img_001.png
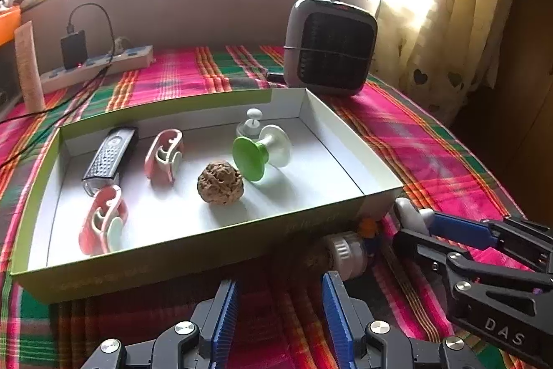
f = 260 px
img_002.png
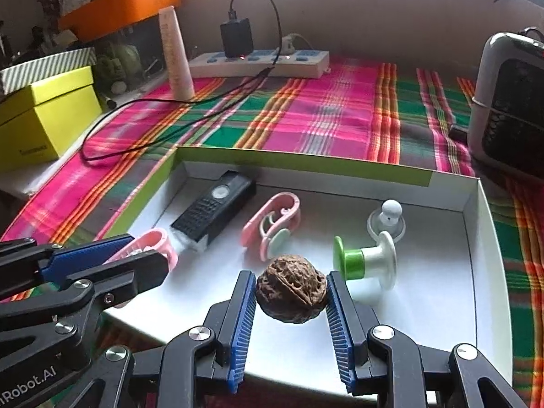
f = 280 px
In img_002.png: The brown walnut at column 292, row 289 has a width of 2.7 cm.
